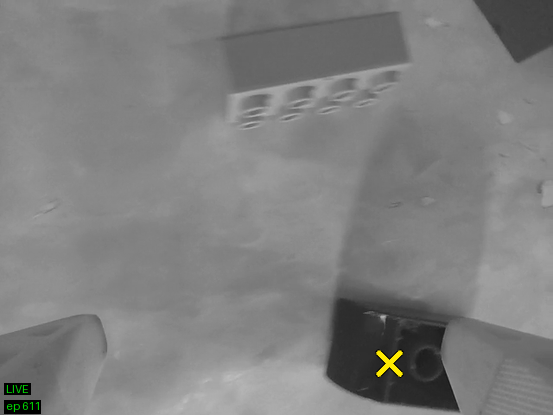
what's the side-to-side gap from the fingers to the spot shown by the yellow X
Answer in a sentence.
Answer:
The lateral move that lines the hand up with the spot shown by the yellow X is 1.6 in right.
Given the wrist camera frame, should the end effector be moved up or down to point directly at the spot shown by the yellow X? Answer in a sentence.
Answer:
From the wrist cam's viewpoint, getting the tool on the spot shown by the yellow X means going down.
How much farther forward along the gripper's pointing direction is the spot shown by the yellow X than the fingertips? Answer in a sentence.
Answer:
Moving straight along its axis, the tool tip reaches the level of the spot shown by the yellow X after 0.6 in.
